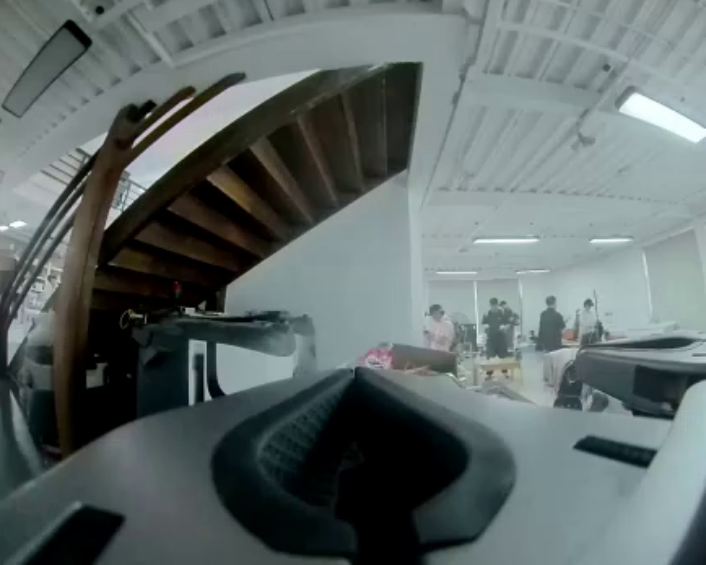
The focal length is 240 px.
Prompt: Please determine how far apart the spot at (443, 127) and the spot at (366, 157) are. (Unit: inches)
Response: approximately 29.1 inches

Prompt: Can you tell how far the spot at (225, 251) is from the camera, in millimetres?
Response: approximately 2140 millimetres

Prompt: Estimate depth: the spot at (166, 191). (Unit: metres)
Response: approximately 1.140 metres

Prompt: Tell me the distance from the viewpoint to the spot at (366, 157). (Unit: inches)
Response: approximately 80.9 inches

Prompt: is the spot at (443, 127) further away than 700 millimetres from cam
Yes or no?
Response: yes

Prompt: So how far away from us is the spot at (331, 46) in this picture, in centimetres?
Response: approximately 95.8 centimetres

